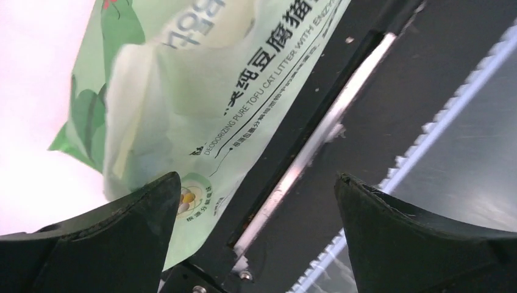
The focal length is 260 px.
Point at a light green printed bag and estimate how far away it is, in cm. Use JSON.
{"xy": [173, 85], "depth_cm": 10.9}
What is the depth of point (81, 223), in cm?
7.8
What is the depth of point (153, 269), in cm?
11.1
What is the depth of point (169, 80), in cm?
10.6
